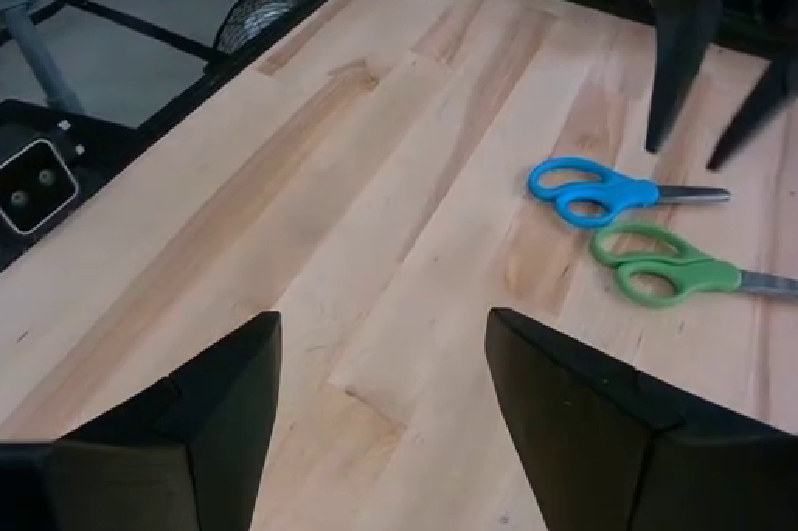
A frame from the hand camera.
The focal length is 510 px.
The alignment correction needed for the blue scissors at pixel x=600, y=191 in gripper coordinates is 14.4 cm to the right and 2.0 cm down.
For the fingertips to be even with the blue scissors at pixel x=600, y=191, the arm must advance 21.0 cm.
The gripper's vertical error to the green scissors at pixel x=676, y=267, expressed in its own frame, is 5.2 cm down.
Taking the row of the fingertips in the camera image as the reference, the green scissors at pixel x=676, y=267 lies above it.
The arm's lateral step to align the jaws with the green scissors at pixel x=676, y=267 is 17.1 cm to the right.
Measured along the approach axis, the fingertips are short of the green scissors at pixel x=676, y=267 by 16.4 cm.
